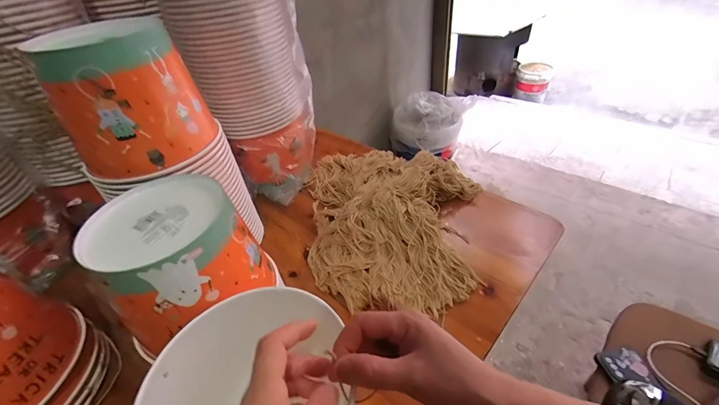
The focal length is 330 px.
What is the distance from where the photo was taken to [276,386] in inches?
7.71

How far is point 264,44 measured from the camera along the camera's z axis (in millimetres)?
489

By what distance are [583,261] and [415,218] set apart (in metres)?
1.205

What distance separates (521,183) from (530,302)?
648mm

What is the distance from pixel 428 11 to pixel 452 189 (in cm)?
129.1

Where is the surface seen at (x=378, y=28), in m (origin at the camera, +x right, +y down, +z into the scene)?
(0.078, -0.715, 1.356)

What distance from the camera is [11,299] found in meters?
0.327

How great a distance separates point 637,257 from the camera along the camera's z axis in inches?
51.31

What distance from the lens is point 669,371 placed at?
602mm

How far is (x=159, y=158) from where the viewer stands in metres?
0.370

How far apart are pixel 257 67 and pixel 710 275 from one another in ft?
5.465

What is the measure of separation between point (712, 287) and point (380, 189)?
1415mm

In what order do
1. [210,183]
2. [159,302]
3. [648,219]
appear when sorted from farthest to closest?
[648,219] → [210,183] → [159,302]

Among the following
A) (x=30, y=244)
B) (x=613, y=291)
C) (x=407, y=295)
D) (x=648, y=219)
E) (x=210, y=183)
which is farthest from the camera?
(x=648, y=219)

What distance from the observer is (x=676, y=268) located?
1.246 m

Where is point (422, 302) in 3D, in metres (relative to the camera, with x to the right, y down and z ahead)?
(0.079, 0.126, 0.416)

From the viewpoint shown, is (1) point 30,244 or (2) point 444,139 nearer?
(1) point 30,244

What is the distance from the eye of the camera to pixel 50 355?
345 mm

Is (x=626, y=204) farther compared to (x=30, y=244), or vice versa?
(x=626, y=204)

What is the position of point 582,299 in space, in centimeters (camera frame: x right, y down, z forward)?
(76.5, 33.4, 113.4)

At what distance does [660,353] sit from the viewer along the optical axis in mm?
628

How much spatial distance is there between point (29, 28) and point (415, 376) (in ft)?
1.863

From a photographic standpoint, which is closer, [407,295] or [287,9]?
[407,295]
